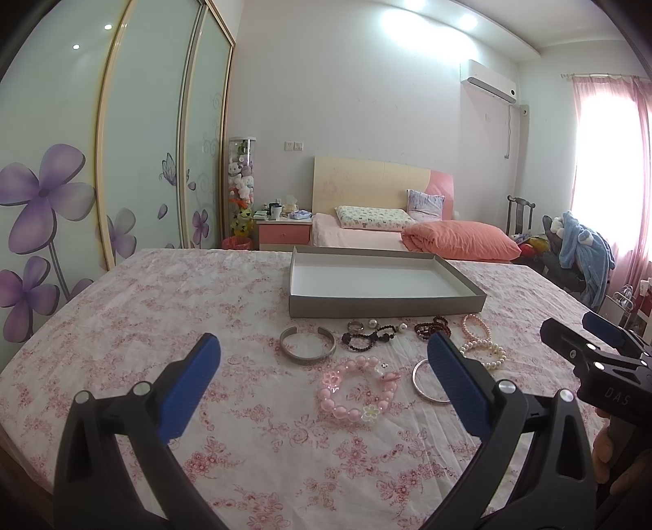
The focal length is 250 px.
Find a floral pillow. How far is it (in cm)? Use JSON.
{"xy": [386, 219], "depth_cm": 198.8}
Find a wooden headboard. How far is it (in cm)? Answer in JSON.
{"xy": [342, 181], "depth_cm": 225.1}
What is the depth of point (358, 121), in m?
2.108
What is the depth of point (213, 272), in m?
0.455
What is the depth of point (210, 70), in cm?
138.6
